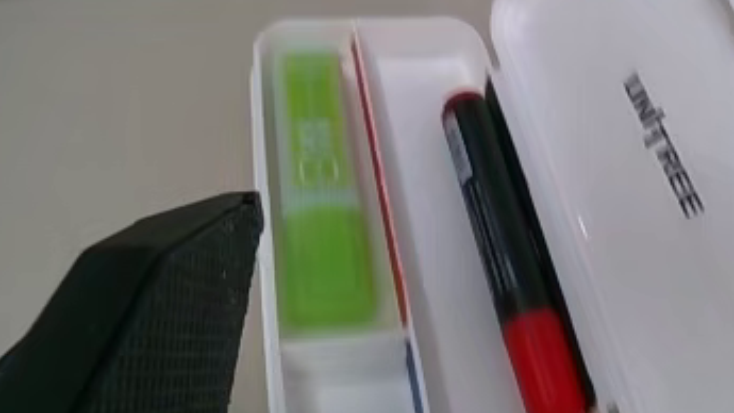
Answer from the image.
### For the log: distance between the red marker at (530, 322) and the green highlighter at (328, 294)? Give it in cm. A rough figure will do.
6

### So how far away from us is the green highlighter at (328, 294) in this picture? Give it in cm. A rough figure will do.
24

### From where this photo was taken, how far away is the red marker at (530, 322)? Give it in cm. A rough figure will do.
24

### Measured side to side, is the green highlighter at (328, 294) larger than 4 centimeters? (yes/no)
No.

